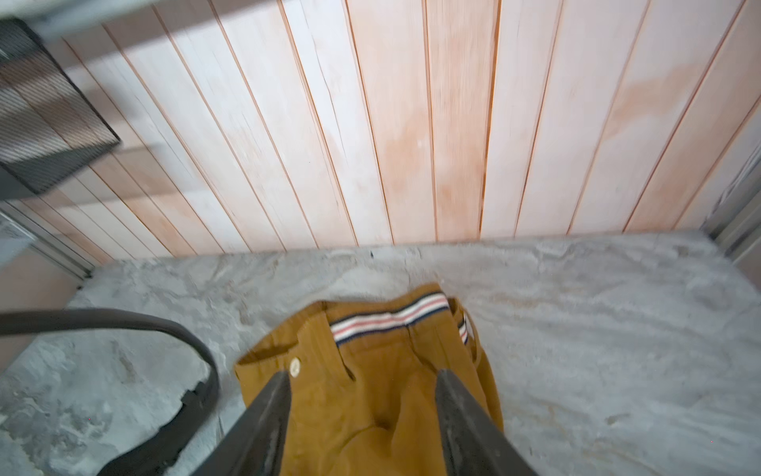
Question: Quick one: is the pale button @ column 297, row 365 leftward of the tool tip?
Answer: yes

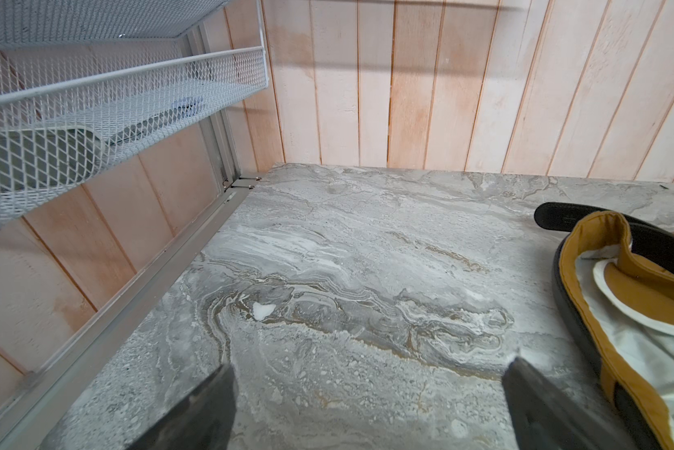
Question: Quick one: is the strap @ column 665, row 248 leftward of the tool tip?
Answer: no

